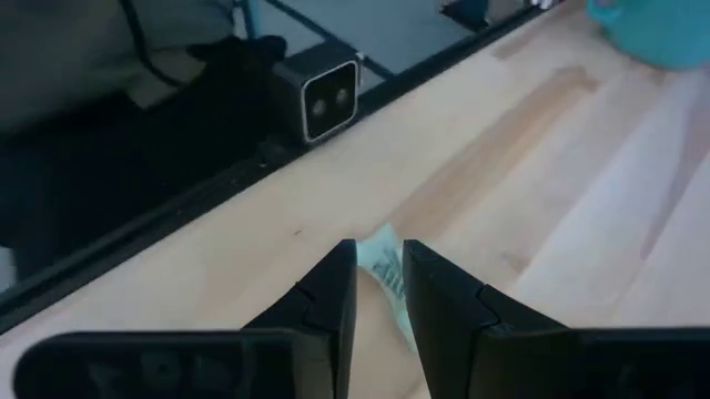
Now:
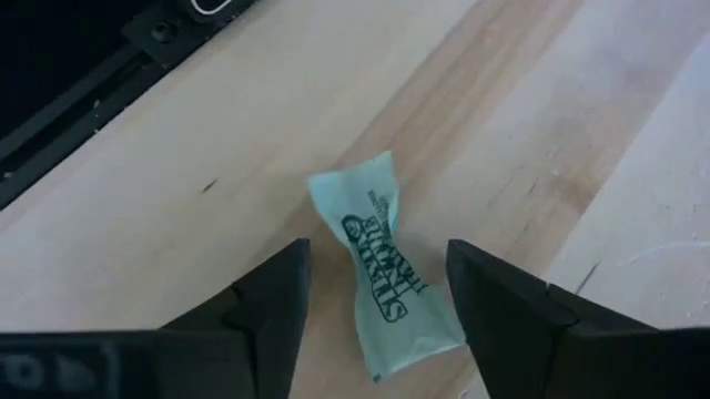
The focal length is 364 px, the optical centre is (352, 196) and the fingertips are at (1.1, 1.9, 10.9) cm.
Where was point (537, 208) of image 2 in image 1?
[491, 268]
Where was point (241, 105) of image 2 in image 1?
[319, 190]
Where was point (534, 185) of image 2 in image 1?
[490, 255]
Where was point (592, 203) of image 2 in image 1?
[527, 269]
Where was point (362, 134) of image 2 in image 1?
[389, 213]
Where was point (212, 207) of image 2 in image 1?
[298, 243]
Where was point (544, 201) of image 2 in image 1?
[496, 264]
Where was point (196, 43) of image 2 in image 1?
[297, 155]
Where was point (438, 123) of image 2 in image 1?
[436, 212]
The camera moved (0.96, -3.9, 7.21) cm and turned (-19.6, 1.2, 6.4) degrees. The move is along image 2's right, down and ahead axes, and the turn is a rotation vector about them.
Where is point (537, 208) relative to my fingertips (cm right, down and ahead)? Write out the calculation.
Match in image 1: (491, 268)
Lens distortion: small
With the camera's turn undone = (491, 268) rotated by (19.6, -1.2, -6.4) degrees = (482, 127)
Disparity in y = 127 - 208 = -81 px
Pixels from centre = 127 - 196 = -69 px
Depth = (focal length · move down - pixels from centre · move ahead) / disparity = (364 · (-3.9) - (-69) · 7.21) / (-81) = (-1419.6 - (-497.49)) / (-81) = -922.11 / (-81) = 11.4 cm
Right of the camera = (x - centre x) · depth / focal length = (537 - 352) · 11.4 / 364 = 5.8 cm
Down from the camera = (y - centre y) · depth / focal length = (208 - 196) · 11.4 / 364 = 0.4 cm
From the fingertips = (right, down, depth) - fingertips = (5.8, 0.4, 11.4) - (1.1, 1.9, 10.9) = (4.7, -1.5, 0.5) cm
Between the fingers? maybe
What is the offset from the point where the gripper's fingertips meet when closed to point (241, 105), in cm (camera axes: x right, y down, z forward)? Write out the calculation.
Match in image 1: (319, 190)
Lens distortion: small
With the camera's turn undone = (319, 190) rotated by (19.6, -1.2, -6.4) degrees = (301, 64)
Disparity in x = 301 - 241 = 60 px
Pixels from centre = 301 - 352 = -51 px
Depth = (focal length · move right - pixels from centre · move ahead) / disparity = (364 · 0.96 - (-51) · 7.21) / 60 = (349.44 - (-367.71)) / 60 = 717.15 / 60 = 12.0 cm
Right of the camera = (x - centre x) · depth / focal length = (241 - 352) · 12.0 / 364 = -3.7 cm
Down from the camera = (y - centre y) · depth / focal length = (105 - 196) · 12.0 / 364 = -3.0 cm
From the fingertips = (right, down, depth) - fingertips = (-3.7, -3.0, 12.0) - (1.1, 1.9, 10.9) = (-4.8, -4.9, 1.1) cm
Between the fingers? no
